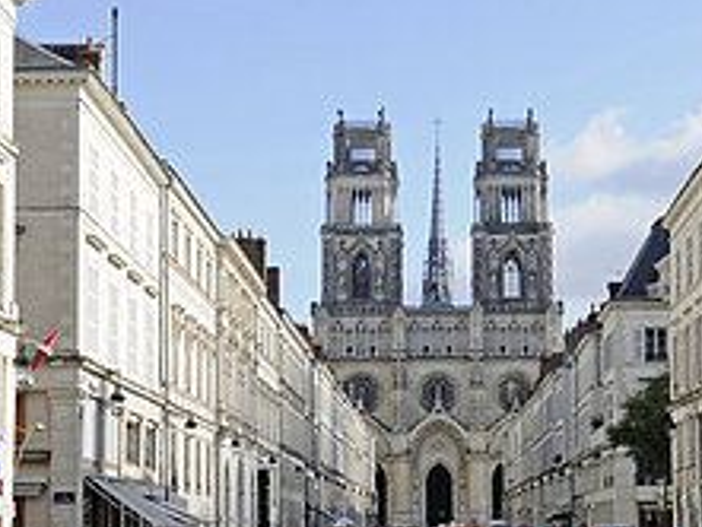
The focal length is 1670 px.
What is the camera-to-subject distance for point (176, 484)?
5726 centimetres

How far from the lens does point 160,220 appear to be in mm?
57040

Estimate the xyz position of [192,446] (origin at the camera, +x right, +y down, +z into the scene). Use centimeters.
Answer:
(-581, 672, 6155)

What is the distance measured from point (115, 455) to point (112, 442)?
55 cm

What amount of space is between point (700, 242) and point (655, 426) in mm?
11848

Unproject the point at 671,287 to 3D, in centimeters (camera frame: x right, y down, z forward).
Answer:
(1332, 98, 6891)

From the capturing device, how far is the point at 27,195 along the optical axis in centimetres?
4419

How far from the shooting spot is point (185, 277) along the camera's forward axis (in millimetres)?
61574

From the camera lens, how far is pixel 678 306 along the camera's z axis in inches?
2603

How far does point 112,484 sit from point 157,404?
852 centimetres

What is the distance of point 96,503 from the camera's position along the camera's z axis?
44990 mm

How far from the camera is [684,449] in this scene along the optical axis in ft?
208

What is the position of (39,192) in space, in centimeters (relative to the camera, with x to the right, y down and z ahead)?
(-802, -181, 4418)

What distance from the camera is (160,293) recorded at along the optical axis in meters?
56.0

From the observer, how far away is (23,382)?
42490 millimetres
